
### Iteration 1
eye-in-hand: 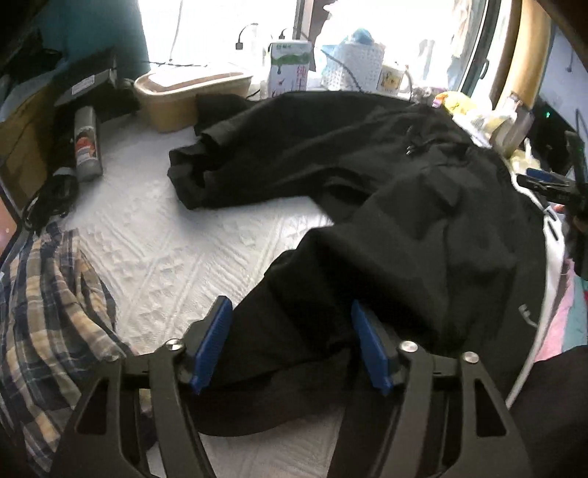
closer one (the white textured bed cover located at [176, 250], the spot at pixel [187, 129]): the white textured bed cover located at [176, 250]

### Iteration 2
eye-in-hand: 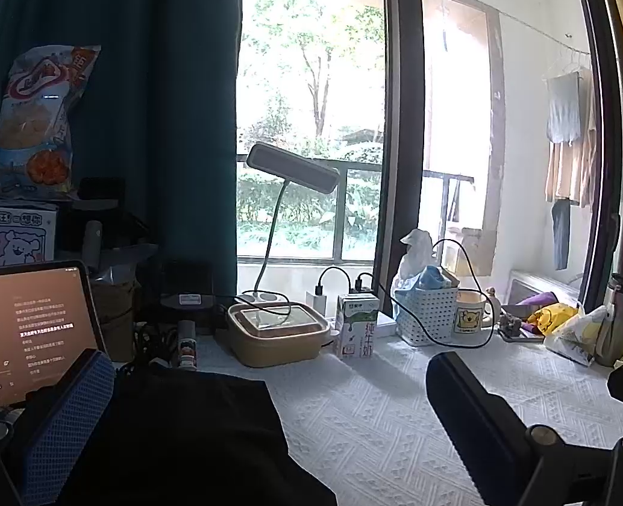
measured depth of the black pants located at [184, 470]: 0.237 m
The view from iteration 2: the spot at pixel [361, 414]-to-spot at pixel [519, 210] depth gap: 1.782 m
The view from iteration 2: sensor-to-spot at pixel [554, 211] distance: 1.898 m
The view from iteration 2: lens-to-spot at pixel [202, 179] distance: 0.570 m
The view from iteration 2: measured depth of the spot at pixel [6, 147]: 0.433 m
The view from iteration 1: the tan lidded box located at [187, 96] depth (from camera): 0.198 m
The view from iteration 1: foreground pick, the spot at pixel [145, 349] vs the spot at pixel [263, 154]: the spot at pixel [145, 349]
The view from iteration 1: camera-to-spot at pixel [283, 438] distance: 0.088 m
